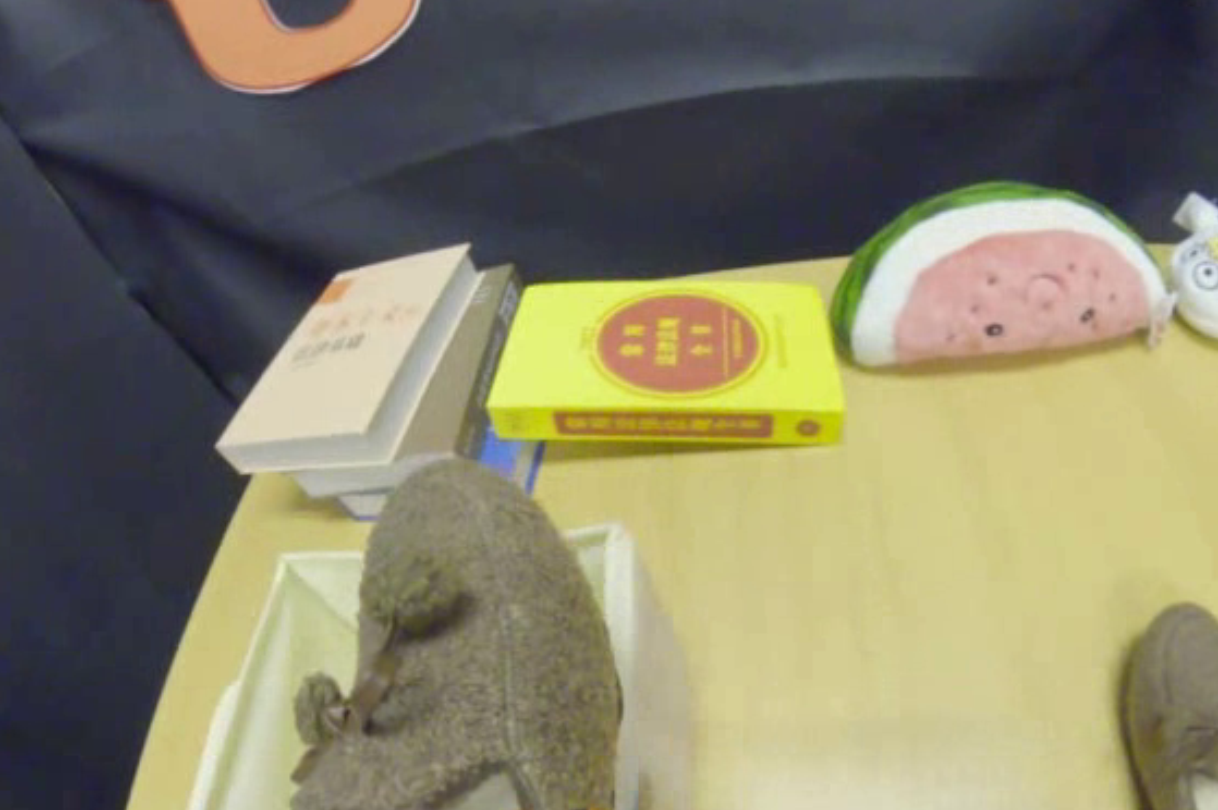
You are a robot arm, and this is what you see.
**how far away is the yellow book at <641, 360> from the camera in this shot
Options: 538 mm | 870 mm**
538 mm

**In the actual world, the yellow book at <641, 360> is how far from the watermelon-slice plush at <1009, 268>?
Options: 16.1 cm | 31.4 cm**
31.4 cm

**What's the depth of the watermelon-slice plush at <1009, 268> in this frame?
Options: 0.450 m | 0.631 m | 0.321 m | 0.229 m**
0.450 m

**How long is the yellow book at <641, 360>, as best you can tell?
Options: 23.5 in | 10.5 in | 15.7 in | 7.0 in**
10.5 in

